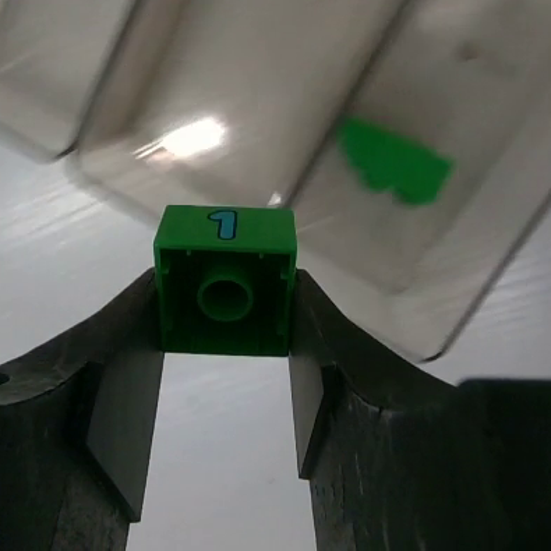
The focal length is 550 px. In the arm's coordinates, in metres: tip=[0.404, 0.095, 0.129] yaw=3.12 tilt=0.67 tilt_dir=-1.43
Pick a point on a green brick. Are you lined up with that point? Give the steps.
Green brick: at (225, 279)
Going straight down, the gripper lands at: (226, 282)
Gap right in the image ≈ 0.004 m
Gap up in the image ≈ 0.010 m
Image right, in the arm's axes = (cos(yaw), sin(yaw)) = (cos(3.12), sin(3.12)) = (-1.000, 0.022)
Image up, in the arm's axes = (-sin(yaw), cos(yaw)) = (-0.022, -1.000)
Move = gap right × image right + gap up × image up = 0.004 × (-1.000, 0.022) + 0.010 × (-0.022, -1.000) = (-0.004, -0.010) m
Goal = tip + move = (0.404, 0.095) + (-0.004, -0.010) = (0.400, 0.085) m
Length of the move = √((-0.004)² + (-0.010)²) = 0.011 m
Lined up (within 0.02 m)? 0.011 < 0.02, so yes
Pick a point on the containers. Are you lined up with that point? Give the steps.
Containers: at (248, 35)
Going straight down, the gripper lands at: (226, 282)
Gap right in the image ≈ -0.010 m, ignoring height (the point only appears right of the landing spot because of the viewpoint)
Gap up in the image ≈ 0.076 m
Image right, in the arm's axes = (cos(yaw), sin(yaw)) = (cos(3.12), sin(3.12)) = (-1.000, 0.022)
Image up, in the arm's axes = (-sin(yaw), cos(yaw)) = (-0.022, -1.000)
Move = gap right × image right + gap up × image up = -0.010 × (-1.000, 0.022) + 0.076 × (-0.022, -1.000) = (0.008, -0.076) m
Goal = tip + move = (0.404, 0.095) + (0.008, -0.076) = (0.412, 0.019) m
Length of the move = √(0.008² + (-0.076)²) = 0.076 m
Lined up (within 0.02 m)? 0.076 ≥ 0.02, so no
